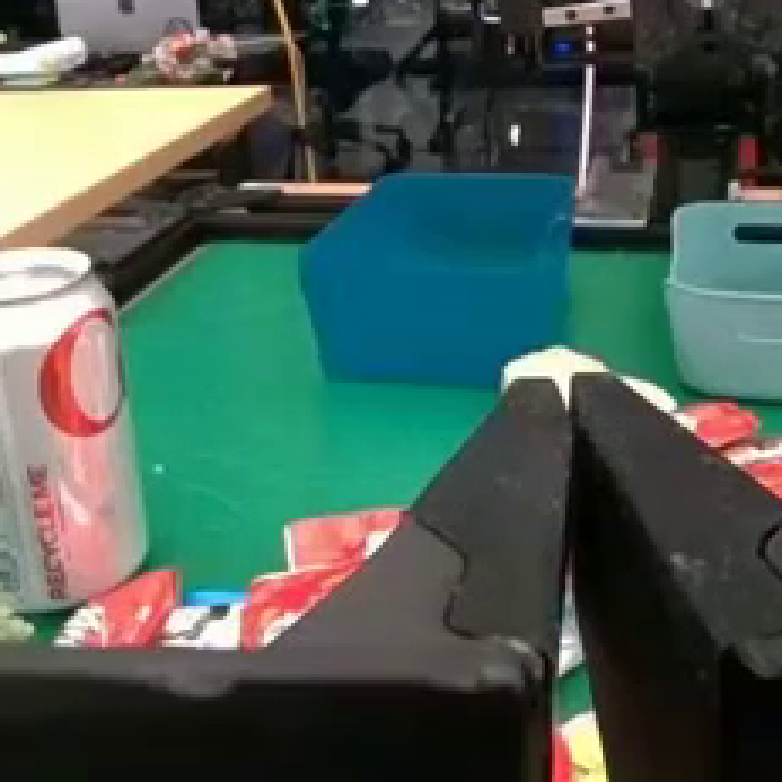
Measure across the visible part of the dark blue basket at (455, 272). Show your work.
Actual span ≈ 13.6 cm
Edges: (302, 274), (566, 283)
Apparent span = √((566 − 302)² + (283 − 274)²) = 264 px
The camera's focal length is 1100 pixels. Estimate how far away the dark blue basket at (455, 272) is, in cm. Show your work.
Depth = focal length × actual span / apparent span = 1100 × 13.6 / 264 = 56.7 cm
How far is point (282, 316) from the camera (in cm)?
66.8
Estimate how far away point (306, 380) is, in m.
0.58
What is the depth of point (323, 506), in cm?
45.8
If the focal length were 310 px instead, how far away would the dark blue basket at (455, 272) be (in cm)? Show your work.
Depth = focal length × actual span / apparent span = 310 × 13.6 / 264 = 16.0 cm
